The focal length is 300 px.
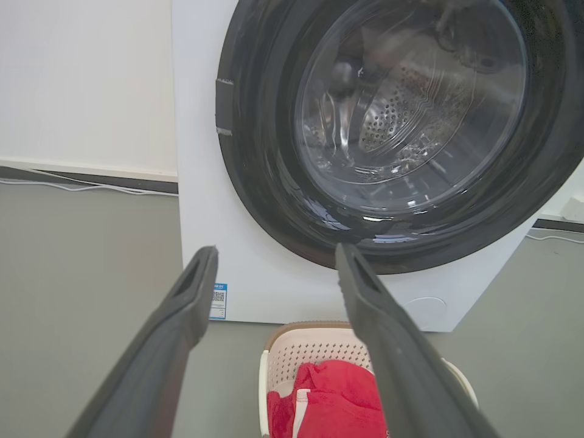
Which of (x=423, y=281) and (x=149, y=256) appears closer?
(x=423, y=281)

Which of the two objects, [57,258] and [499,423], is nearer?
[499,423]

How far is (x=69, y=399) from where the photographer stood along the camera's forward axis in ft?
1.529

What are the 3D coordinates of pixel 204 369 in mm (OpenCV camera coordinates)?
(-161, 275, 540)

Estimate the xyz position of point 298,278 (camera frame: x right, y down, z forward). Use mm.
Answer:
(11, 108, 544)

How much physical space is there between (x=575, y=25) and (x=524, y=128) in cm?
12.3

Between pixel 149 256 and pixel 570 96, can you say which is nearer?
pixel 570 96

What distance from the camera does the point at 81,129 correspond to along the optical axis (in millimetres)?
858

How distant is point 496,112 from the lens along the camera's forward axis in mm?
400

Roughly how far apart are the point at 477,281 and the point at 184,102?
1.971 feet

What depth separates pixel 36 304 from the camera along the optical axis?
23.42 inches

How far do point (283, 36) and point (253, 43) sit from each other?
0.034m

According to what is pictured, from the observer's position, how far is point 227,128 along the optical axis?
35.2 centimetres

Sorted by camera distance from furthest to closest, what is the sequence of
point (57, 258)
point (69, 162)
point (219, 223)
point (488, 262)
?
point (69, 162)
point (57, 258)
point (488, 262)
point (219, 223)

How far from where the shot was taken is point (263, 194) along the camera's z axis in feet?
1.352

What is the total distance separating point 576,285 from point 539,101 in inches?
32.90

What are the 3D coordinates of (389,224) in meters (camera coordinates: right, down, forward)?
(0.148, 0.008, 0.462)

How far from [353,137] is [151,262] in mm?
582

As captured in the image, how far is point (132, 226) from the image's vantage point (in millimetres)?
831

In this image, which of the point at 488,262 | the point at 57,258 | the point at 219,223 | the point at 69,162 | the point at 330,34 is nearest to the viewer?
the point at 330,34

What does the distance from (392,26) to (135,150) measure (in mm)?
837

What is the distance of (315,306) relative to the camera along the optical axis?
0.596 metres

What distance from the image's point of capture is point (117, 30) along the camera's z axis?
71.4 cm
